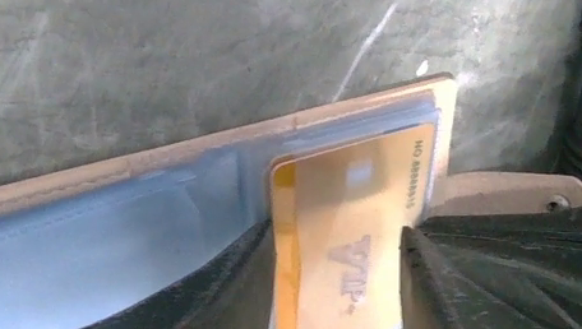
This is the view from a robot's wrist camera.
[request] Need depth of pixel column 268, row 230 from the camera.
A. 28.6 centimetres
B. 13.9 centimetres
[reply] B
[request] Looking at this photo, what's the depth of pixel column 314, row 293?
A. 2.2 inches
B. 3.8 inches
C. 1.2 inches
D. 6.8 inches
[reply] D
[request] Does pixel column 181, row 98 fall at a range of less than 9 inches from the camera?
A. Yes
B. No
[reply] A
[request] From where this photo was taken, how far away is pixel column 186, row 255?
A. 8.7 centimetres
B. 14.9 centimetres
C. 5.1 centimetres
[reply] B
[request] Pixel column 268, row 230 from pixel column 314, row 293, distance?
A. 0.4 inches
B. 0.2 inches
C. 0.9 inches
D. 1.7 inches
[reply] D
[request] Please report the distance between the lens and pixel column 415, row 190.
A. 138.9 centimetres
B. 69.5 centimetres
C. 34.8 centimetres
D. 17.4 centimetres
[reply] D
